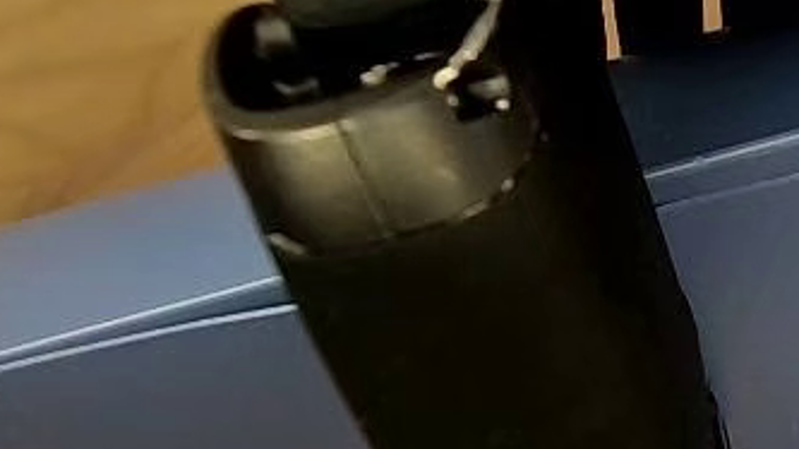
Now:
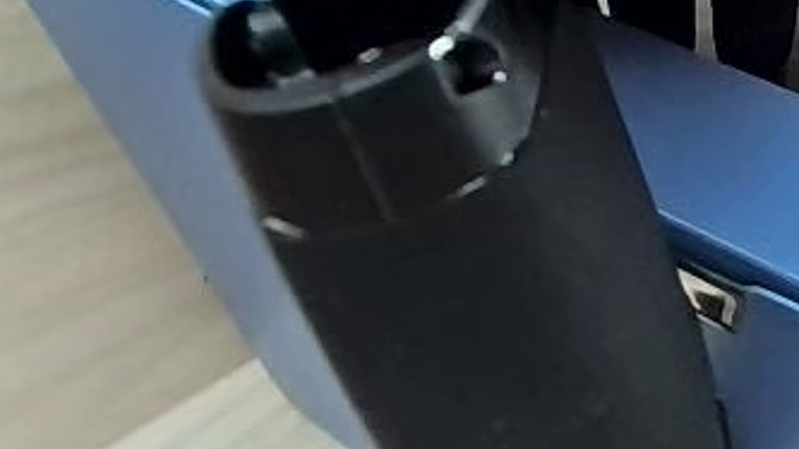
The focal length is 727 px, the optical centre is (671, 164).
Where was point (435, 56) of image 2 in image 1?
moved
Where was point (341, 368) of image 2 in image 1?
on the gripper
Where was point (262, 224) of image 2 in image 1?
on the gripper
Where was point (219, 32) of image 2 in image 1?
on the gripper
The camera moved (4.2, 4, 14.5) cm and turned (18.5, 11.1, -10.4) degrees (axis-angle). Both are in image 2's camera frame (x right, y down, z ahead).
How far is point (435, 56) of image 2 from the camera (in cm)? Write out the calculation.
Match in image 1: it moved, so can't triangulate
Depth: about 5.2 cm
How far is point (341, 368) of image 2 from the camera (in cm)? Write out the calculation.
Match in image 1: it moves with the camera, so can't triangulate
Depth: about 6.6 cm
